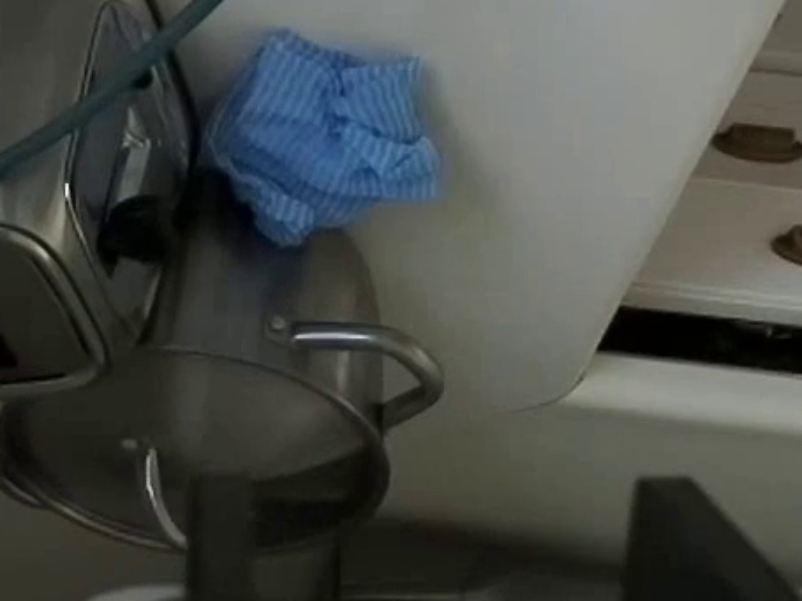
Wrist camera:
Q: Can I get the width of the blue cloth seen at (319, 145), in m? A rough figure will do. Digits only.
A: 0.11
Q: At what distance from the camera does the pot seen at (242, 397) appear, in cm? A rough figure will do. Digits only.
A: 70
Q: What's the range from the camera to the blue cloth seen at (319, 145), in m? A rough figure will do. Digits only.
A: 0.66
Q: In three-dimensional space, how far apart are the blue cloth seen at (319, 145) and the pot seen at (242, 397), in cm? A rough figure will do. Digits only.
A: 14
